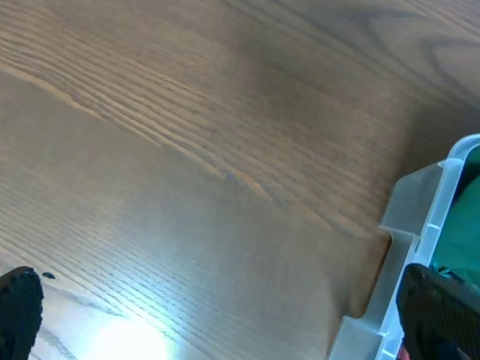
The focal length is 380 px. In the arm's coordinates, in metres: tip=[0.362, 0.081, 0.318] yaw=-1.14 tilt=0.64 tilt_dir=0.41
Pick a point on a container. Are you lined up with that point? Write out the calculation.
Container: at (442, 175)
Where the gripper would land if it went straight down: (205, 237)
Error right in the image ≈ 0.189 m
Error up in the image ≈ 0.054 m
Image right, in the arm's axes = (cos(yaw), sin(yaw)) = (cos(-1.14), sin(-1.14)) = (0.418, -0.909)
Image up, in the arm's axes = (-sin(yaw), cos(yaw)) = (0.909, 0.418)
Move = error right * image right + error up * image up = 0.189 * (0.418, -0.909) + 0.054 * (0.909, 0.418) = (0.128, -0.149) m
Goal = tip + move = (0.362, 0.081) + (0.128, -0.149) = (0.490, -0.068) m
Distance to move = sqrt(0.128^2 + (-0.149)^2) = 0.196 m
Lined up (within 0.02 m)? 0.196 >= 0.02, so no
